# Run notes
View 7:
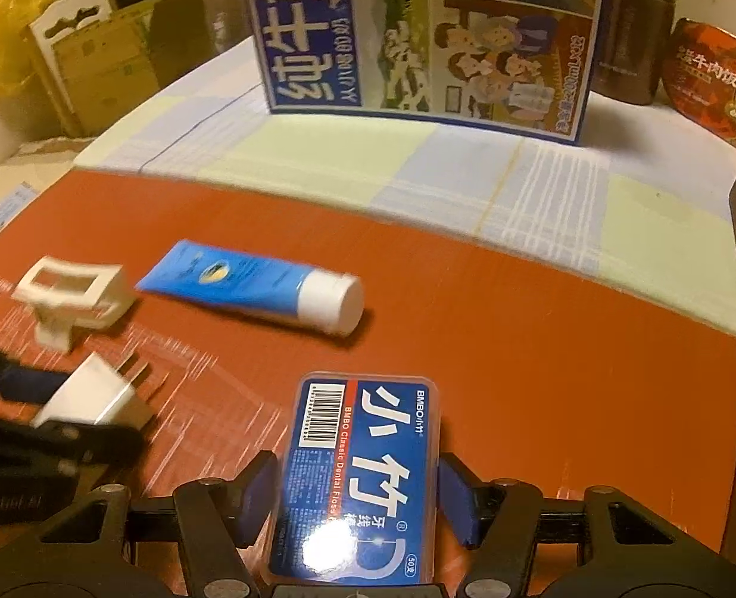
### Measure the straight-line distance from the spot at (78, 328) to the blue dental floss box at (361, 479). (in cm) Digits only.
20.6

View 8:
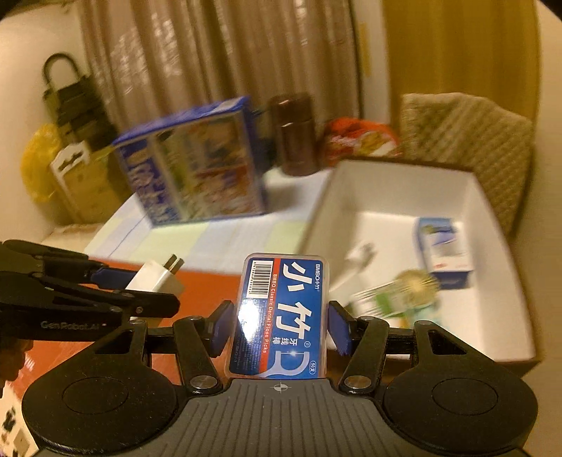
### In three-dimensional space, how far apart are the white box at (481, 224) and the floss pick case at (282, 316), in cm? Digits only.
35.1

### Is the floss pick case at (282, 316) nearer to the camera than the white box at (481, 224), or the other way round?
floss pick case

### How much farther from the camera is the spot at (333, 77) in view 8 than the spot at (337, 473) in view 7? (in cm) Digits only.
111.5

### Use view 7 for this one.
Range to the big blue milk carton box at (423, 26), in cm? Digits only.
29.3

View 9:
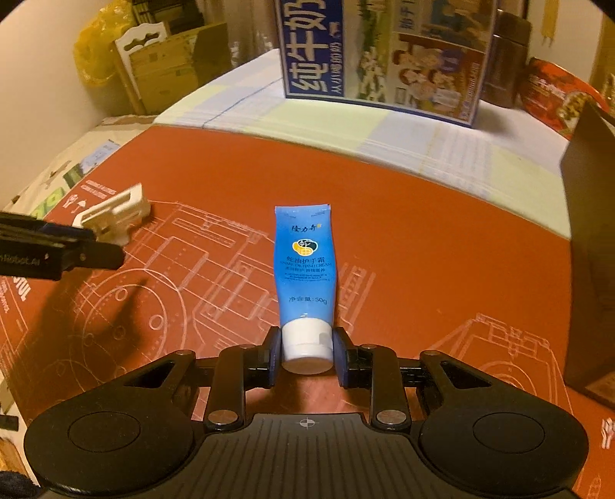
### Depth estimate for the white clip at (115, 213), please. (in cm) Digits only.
21.4

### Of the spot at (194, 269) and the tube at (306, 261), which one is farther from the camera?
spot at (194, 269)

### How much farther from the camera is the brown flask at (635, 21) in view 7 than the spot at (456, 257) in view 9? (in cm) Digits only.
14.2

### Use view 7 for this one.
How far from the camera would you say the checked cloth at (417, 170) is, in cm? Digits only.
30.8

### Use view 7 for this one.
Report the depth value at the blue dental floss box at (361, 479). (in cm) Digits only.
12.2

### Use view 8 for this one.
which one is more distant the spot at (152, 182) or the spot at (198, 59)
spot at (198, 59)

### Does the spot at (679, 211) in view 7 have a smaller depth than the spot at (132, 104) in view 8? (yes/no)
Yes.

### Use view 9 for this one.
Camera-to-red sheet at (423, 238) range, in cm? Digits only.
21.3

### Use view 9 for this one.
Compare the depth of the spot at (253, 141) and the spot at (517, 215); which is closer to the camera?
spot at (517, 215)

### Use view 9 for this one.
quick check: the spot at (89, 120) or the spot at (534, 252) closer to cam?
spot at (534, 252)

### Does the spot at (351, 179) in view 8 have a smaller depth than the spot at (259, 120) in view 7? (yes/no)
No.

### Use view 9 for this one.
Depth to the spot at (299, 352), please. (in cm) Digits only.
12.3

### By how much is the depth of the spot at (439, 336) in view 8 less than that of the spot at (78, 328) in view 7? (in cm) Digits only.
15.6

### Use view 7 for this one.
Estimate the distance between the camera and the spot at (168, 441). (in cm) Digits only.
18.0

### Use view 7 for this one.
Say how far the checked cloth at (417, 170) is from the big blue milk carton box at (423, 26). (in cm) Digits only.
11.7

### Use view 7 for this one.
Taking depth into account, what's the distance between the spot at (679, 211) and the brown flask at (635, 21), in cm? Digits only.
24.3

